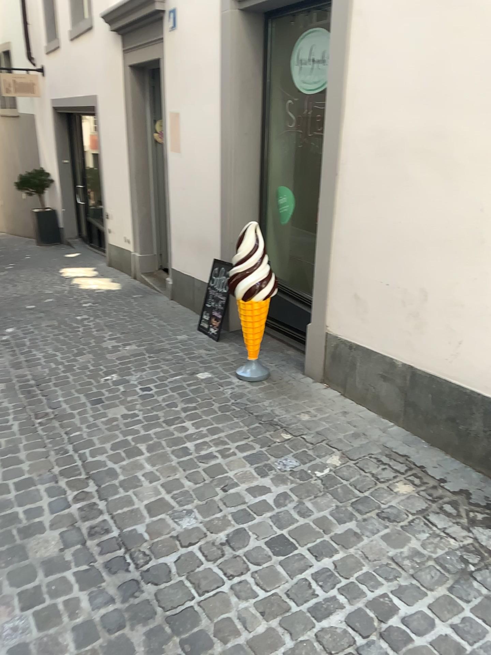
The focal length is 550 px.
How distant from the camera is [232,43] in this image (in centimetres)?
371

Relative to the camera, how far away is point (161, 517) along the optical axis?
6.88 feet

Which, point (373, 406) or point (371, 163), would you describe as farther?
point (373, 406)

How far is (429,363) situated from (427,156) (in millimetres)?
896

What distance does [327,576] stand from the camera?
5.85 feet

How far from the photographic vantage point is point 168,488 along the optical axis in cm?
226

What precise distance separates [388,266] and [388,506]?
3.63 ft

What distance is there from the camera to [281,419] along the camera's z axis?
2.83 metres

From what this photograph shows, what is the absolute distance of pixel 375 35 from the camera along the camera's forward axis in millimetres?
2461

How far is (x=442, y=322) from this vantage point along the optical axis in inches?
92.4

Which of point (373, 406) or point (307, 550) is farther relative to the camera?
point (373, 406)

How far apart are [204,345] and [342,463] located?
6.04ft

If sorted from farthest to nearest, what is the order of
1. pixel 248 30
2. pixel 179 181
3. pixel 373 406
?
pixel 179 181
pixel 248 30
pixel 373 406

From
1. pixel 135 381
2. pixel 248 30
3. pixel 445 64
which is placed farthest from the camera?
pixel 248 30

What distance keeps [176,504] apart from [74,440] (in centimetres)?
77

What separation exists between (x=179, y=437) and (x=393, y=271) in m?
1.31

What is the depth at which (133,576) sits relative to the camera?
5.96ft

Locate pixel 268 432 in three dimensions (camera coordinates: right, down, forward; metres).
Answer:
(0.11, 0.53, 2.70)

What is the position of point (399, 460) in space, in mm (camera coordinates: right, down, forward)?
(669, 593, 2395)

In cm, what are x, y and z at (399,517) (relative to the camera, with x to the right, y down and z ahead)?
(57, 71, 204)

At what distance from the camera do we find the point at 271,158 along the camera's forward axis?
13.5 ft

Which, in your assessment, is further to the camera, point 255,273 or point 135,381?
point 135,381

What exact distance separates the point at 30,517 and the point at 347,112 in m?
2.31
